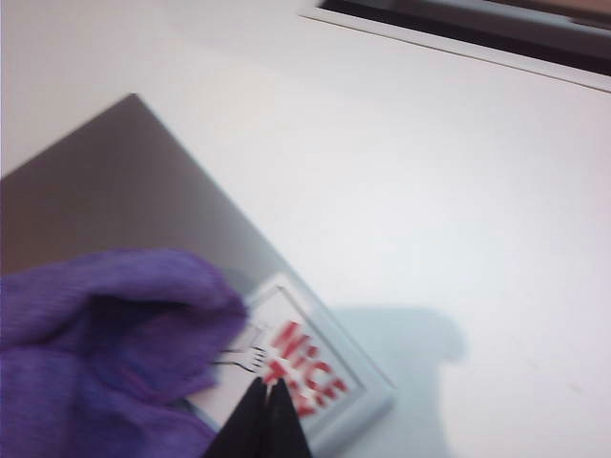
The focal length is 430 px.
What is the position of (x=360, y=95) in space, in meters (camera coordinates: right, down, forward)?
(0.039, -0.103, 0.341)

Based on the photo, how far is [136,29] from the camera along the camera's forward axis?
1.455 feet

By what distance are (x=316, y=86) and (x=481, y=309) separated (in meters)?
0.216

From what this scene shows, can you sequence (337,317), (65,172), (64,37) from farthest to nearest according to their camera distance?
1. (64,37)
2. (65,172)
3. (337,317)

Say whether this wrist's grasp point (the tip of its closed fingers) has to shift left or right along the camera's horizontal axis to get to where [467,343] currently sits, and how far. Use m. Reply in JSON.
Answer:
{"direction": "right", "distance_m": 0.095}

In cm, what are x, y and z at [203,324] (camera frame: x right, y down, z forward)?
(-5.8, 5.3, 23.6)

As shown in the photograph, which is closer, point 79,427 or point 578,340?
point 79,427

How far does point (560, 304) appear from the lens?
9.40 inches

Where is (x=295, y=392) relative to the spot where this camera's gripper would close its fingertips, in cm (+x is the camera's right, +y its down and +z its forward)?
(0.1, 4.8, 12.9)

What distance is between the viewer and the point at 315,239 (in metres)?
0.287

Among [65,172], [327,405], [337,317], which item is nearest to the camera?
[327,405]

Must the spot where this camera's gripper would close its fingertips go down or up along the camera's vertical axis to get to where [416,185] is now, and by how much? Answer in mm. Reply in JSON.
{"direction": "up", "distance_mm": 65}

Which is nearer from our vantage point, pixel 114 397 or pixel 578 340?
pixel 114 397

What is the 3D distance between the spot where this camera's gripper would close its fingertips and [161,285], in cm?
10.5

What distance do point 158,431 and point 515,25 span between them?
0.375 meters

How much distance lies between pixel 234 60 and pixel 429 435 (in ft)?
1.091

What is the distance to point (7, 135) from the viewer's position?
1.320 ft

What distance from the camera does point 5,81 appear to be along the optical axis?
17.57 inches

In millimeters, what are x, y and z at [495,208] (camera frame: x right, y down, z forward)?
(115, -12, 273)

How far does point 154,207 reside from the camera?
30.1cm

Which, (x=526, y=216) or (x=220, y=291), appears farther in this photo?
(x=526, y=216)

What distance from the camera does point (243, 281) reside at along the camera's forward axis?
0.260 metres

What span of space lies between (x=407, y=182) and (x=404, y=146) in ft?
0.102

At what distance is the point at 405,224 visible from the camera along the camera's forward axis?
0.280 m

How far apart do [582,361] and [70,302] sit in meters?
0.243

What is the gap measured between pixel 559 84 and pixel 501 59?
0.046 meters

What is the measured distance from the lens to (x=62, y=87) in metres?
0.421
